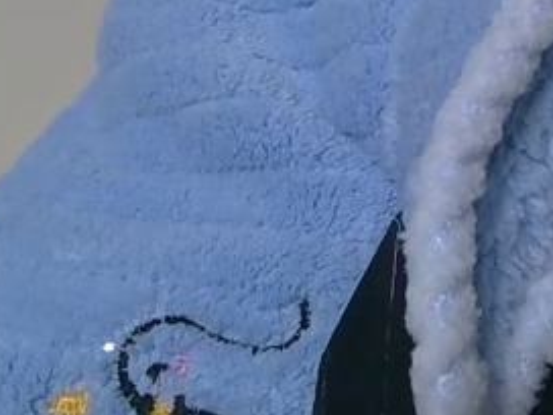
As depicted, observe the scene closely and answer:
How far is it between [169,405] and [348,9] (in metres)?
0.075

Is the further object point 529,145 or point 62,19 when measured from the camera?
point 62,19

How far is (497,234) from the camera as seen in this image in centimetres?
9.3

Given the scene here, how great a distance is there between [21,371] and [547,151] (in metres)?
0.103

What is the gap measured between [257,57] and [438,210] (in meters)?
0.076

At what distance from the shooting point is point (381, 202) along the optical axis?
141 millimetres

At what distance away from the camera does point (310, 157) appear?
0.149 meters

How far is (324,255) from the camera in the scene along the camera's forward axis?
14.2 cm

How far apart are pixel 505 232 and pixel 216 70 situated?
0.083 m

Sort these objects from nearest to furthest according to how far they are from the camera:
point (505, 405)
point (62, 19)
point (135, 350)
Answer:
point (505, 405) < point (135, 350) < point (62, 19)

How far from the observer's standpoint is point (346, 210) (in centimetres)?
14.3

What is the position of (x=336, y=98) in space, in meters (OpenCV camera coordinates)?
(0.011, -0.020, 0.148)

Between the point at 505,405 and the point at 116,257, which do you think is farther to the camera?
the point at 116,257

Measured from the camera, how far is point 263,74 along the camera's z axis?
15.7 centimetres

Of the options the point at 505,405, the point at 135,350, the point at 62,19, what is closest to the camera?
the point at 505,405

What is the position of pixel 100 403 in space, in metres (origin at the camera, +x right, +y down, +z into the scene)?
(-0.029, 0.033, 0.145)

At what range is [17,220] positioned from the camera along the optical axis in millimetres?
172

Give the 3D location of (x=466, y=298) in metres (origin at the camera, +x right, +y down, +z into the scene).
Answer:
(0.021, 0.010, 0.087)

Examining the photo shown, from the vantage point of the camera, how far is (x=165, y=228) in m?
0.158

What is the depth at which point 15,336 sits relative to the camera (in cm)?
15.7
